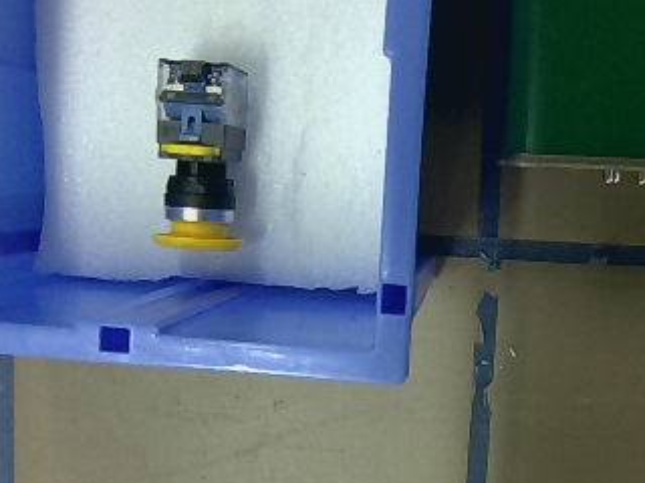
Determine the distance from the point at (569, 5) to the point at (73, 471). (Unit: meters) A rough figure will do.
About 0.33 m apart.

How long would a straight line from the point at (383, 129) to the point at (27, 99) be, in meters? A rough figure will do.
About 0.16 m, straight-line.

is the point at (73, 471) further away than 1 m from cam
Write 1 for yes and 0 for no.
0

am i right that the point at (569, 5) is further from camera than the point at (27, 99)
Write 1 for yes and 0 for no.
0

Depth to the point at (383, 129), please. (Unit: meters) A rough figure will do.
Estimated at 0.42 m.

